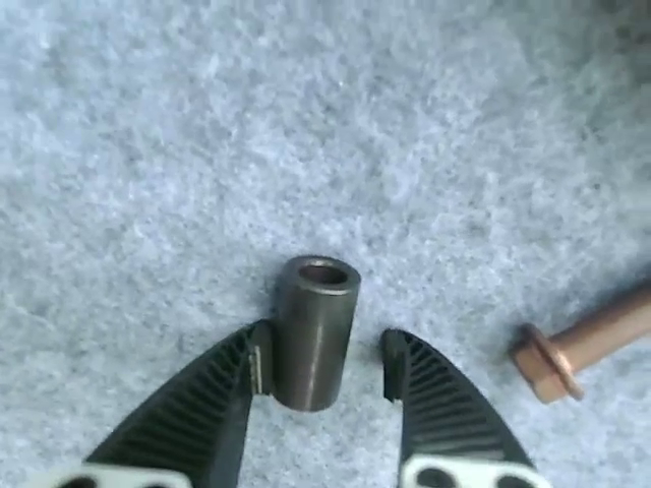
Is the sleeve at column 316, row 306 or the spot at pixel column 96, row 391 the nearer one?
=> the sleeve at column 316, row 306
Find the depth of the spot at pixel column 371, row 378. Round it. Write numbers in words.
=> fifteen centimetres
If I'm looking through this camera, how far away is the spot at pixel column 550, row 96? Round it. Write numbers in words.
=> twelve centimetres
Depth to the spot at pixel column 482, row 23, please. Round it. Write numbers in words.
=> eleven centimetres
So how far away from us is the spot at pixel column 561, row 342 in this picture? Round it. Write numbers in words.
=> fourteen centimetres
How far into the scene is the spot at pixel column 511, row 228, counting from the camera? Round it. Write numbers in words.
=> thirteen centimetres
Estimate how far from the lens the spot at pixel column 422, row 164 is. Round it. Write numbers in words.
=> twelve centimetres
